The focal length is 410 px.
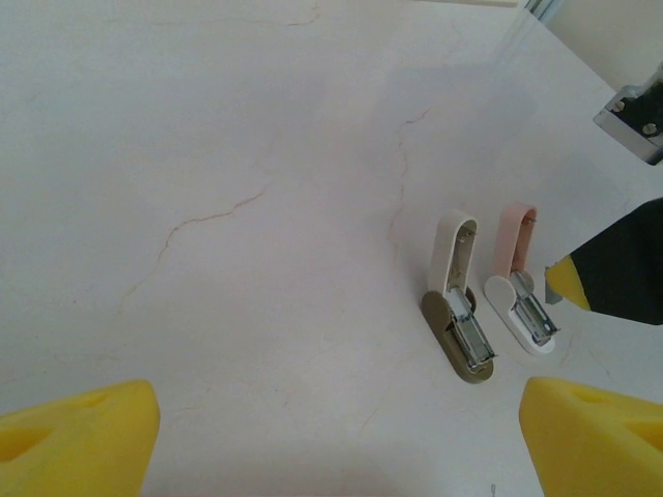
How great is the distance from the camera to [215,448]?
20.1 centimetres

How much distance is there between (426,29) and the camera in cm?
54.4

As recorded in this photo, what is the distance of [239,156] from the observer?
0.313m

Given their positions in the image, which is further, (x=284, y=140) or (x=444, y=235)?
(x=284, y=140)

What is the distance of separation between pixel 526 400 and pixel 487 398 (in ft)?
0.634

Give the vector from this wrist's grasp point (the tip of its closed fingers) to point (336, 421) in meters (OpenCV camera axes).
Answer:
(0.001, 0.062, 0.133)

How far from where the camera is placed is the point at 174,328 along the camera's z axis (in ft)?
0.745

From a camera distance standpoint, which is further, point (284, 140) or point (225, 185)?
point (284, 140)

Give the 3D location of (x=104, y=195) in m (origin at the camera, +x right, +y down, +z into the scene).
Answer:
(-0.146, -0.034, 0.259)

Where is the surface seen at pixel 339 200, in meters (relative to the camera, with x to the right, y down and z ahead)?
(0.006, -0.037, 0.320)

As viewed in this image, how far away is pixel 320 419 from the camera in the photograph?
225 mm

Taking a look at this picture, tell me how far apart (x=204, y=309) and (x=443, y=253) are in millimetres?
151

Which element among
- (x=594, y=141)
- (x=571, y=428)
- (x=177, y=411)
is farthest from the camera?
(x=594, y=141)

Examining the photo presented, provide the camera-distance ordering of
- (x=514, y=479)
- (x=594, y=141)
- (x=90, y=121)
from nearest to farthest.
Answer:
1. (x=514, y=479)
2. (x=90, y=121)
3. (x=594, y=141)

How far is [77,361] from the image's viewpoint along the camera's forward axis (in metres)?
0.203

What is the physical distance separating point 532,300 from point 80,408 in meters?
0.295

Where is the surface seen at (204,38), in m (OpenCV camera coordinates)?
(-0.120, -0.197, 0.381)

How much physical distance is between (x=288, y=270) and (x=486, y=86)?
38.9 cm

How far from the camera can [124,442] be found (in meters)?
0.082

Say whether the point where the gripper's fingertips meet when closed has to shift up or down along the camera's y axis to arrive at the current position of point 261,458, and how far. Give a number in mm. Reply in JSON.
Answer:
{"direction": "down", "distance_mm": 72}

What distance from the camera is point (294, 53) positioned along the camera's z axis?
414mm

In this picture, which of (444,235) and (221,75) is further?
(221,75)

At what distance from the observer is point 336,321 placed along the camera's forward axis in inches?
10.29

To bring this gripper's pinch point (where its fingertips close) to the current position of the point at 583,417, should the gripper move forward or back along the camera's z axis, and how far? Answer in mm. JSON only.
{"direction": "back", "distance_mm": 23}

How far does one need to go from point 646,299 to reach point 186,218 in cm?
27.1

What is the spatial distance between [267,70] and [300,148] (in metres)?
0.102

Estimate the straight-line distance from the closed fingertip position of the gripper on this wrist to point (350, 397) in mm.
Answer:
153
